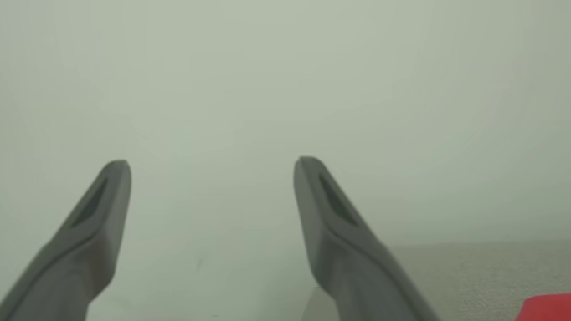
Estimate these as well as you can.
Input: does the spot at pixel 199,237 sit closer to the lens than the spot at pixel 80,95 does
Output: No.
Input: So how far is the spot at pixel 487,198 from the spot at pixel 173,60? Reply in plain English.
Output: Straight-line distance, the spot at pixel 487,198 to the spot at pixel 173,60: 56 cm.
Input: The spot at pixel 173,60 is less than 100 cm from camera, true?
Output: Yes.
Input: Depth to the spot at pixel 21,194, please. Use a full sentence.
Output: The distance from the camera to the spot at pixel 21,194 is 70 cm.
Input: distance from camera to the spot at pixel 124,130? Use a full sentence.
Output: Measured from the camera, the spot at pixel 124,130 is 67 cm away.
